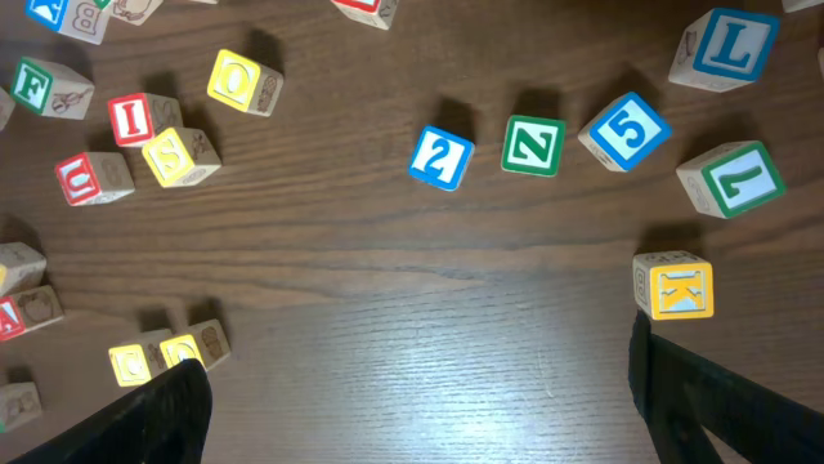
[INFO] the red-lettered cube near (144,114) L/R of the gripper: left
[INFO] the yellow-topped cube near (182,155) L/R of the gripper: left
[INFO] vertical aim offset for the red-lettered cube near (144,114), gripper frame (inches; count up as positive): +1.1
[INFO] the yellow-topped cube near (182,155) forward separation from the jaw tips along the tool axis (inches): 7.5
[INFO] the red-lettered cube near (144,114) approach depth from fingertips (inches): 7.9
